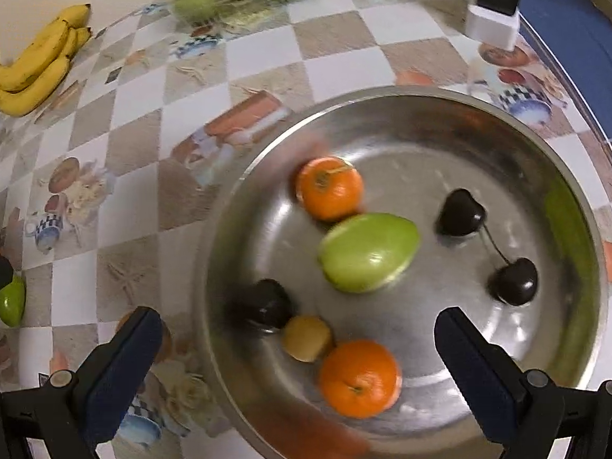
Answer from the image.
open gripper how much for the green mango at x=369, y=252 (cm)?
About 5.4 centimeters, judging by the image.
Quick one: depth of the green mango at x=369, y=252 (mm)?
Roughly 154 millimeters.
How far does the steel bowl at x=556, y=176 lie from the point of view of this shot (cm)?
Approximately 14.6 centimeters.
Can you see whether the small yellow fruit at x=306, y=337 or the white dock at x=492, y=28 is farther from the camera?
I think the white dock.
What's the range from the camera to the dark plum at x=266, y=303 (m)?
Around 0.167 meters.
